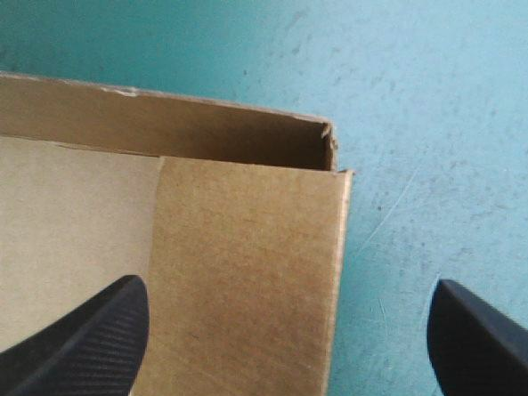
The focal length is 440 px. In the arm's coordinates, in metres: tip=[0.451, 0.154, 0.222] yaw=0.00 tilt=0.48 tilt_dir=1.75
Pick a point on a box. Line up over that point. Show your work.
Box: at (210, 199)
Spot straight below the gripper: (293, 298)
Gap right in the picture ≈ -0.035 m
Gap up in the picture ≈ 0.034 m
Picture right, in the arm's axes = (cos(yaw), sin(yaw)) = (cos(0.00), sin(0.00)) = (1.000, 0.000)
Picture up, in the arm's axes = (-sin(yaw), cos(yaw)) = (0.000, 1.000)
Move = gap right · picture right + gap up · picture up = -0.035 · (1.000, 0.000) + 0.034 · (0.000, 1.000) = (-0.035, 0.034) m
Goal = tip + move = (0.451, 0.154) + (-0.035, 0.034) = (0.416, 0.188) m
Distance to move = √((-0.035)² + 0.034²) = 0.049 m
Lined up before the move (within 0.02 m)? 0.049 ≥ 0.02, so no
